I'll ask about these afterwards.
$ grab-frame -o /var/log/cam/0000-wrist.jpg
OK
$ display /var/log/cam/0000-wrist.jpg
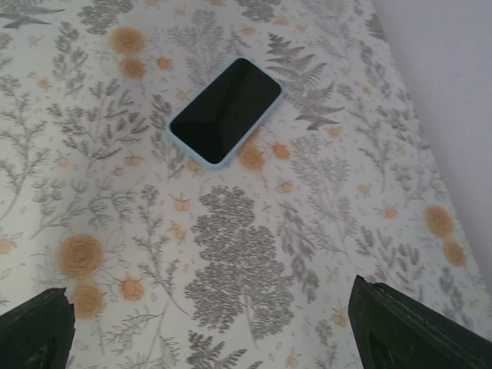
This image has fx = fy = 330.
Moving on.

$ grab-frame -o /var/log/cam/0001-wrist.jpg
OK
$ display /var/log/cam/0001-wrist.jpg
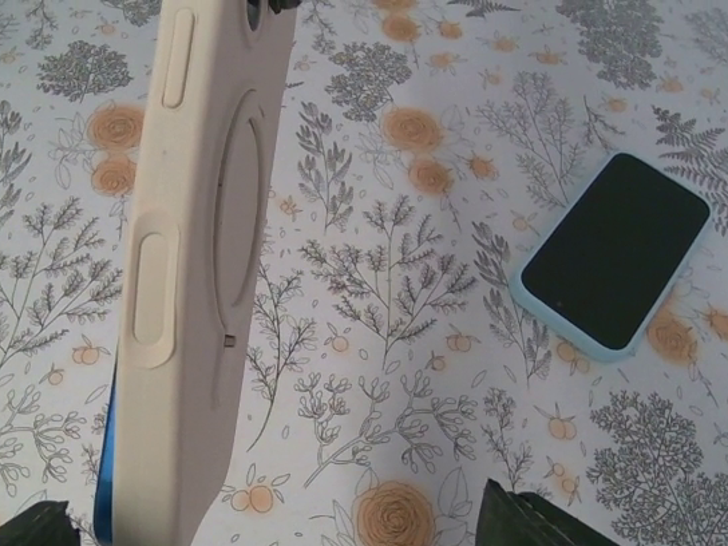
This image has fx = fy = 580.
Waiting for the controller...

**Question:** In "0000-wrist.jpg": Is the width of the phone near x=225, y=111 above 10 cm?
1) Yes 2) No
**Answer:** 2

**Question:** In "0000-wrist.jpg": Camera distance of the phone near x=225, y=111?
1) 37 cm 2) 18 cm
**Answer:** 1

